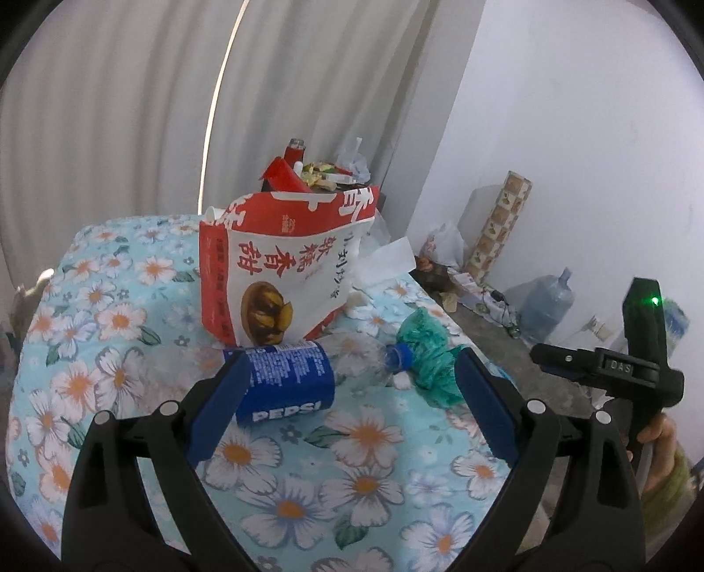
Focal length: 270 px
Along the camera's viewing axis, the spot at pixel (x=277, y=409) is 6.8 inches out.
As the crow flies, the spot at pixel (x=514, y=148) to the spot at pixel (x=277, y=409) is 73.9 inches.
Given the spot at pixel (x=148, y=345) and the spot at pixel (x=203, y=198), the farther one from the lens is the spot at pixel (x=203, y=198).
